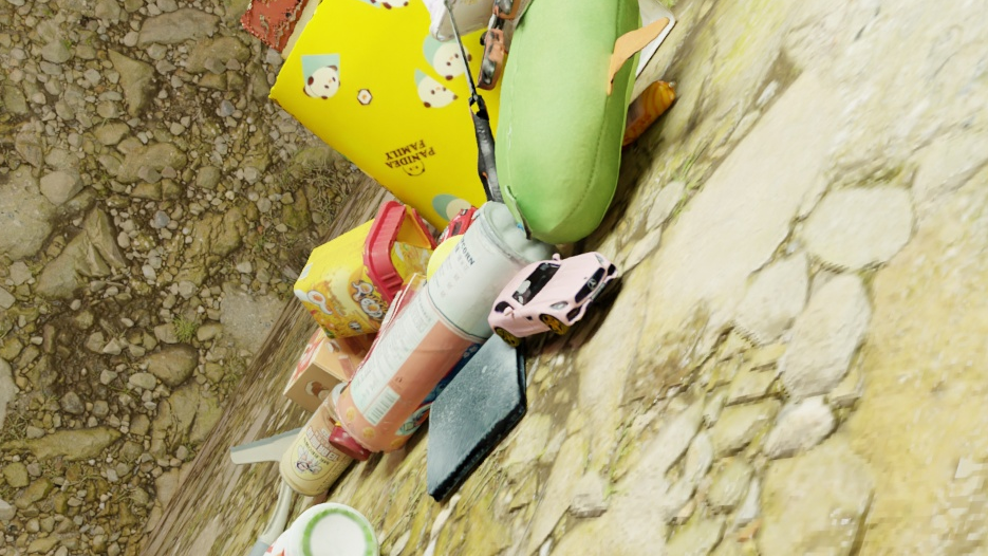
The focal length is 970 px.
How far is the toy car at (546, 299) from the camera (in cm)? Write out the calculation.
Edges: (507, 342), (597, 252)
Actual size across the view ≈ 8.1 cm
Size in the image = √((597 − 507)² + (342 − 252)²) = 127 px
Distance from the camera = focal length × actual size / size in the image = 970 × 8.1 / 127 = 61.9 cm
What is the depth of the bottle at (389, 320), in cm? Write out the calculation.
Edges: (415, 272), (356, 460)
Actual size across the view ≈ 17.9 cm
Size in the image = √((415 − 356)² + (460 − 272)²) = 197 px
Distance from the camera = focal length × actual size / size in the image = 970 × 17.9 / 197 = 88.1 cm
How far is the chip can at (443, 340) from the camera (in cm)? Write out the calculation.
Edges: (517, 224), (352, 438)
Actual size across the view ≈ 20.9 cm
Size in the image = √((517 − 352)² + (438 − 224)²) = 270 px
Distance from the camera = focal length × actual size / size in the image = 970 × 20.9 / 270 = 75.1 cm
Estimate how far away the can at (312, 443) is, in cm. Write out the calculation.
Edges: (331, 397), (304, 495)
Actual size across the view ≈ 9.9 cm
Size in the image = √((331 − 304)² + (495 − 397)²) = 102 px
Distance from the camera = focal length × actual size / size in the image = 970 × 9.9 / 102 = 94.1 cm
